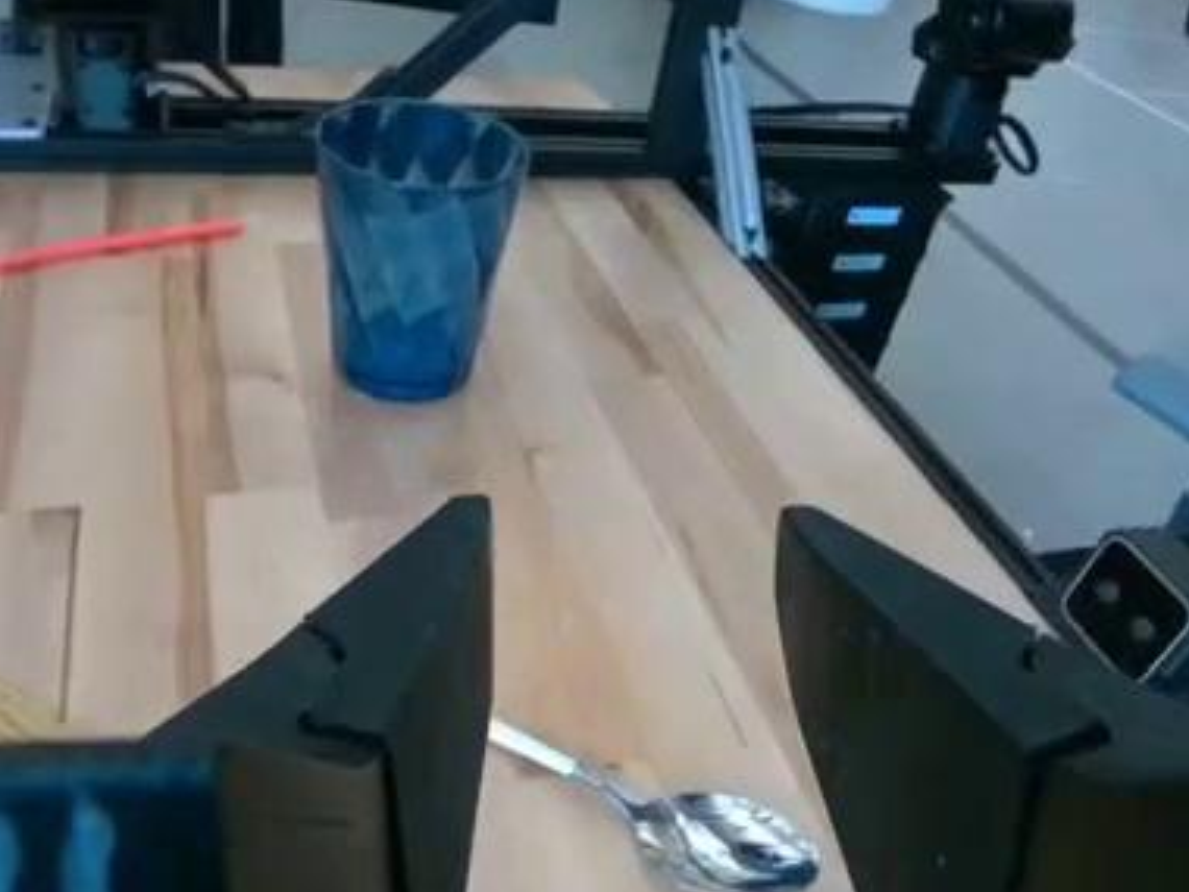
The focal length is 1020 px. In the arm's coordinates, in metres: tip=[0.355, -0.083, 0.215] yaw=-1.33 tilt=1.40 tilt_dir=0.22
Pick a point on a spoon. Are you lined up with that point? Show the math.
Spoon: pixel (724, 846)
Where the gripper would land if it went straight down: below the image
Gap right in the image ≈ 0.068 m
Gap up in the image ≈ 0.106 m
Image right, in the arm's axes = (cos(yaw), sin(yaw)) = (cos(-1.33), sin(-1.33)) = (0.238, -0.971)
Image up, in the arm's axes = (-sin(yaw), cos(yaw)) = (0.971, 0.238)
Move = gap right × image right + gap up × image up = 0.068 × (0.238, -0.971) + 0.106 × (0.971, 0.238) = (0.119, -0.041) m
Target = tip + move = (0.355, -0.083) + (0.119, -0.041) = (0.474, -0.124) m
Length of the move = √(0.119² + (-0.041)²) = 0.126 m
Lined up (within 0.02 m)? 0.126 ≥ 0.02, so no
